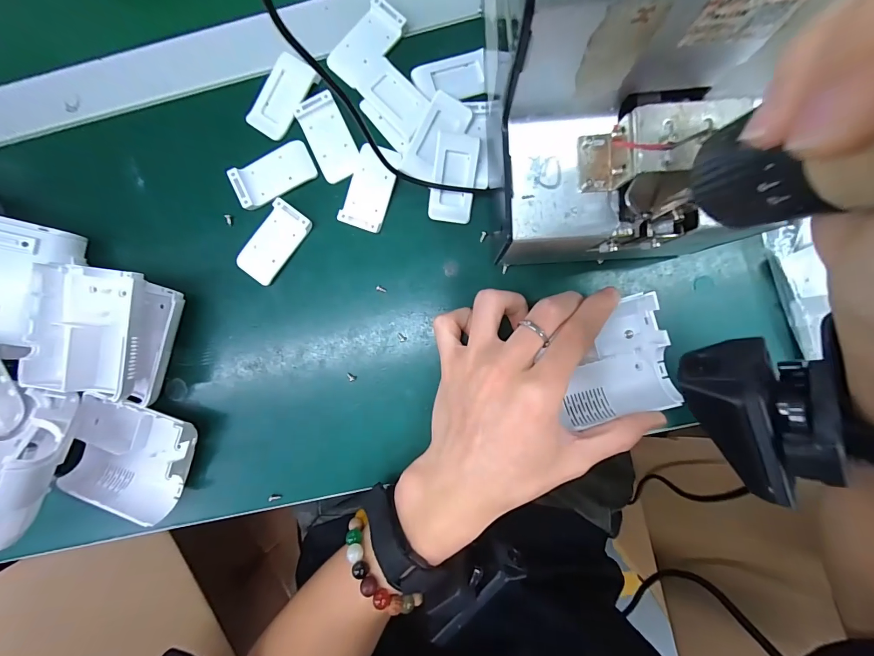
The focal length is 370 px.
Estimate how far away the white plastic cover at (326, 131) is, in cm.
25.0
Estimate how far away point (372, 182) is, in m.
0.245
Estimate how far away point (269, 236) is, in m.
0.249
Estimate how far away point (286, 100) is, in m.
0.252
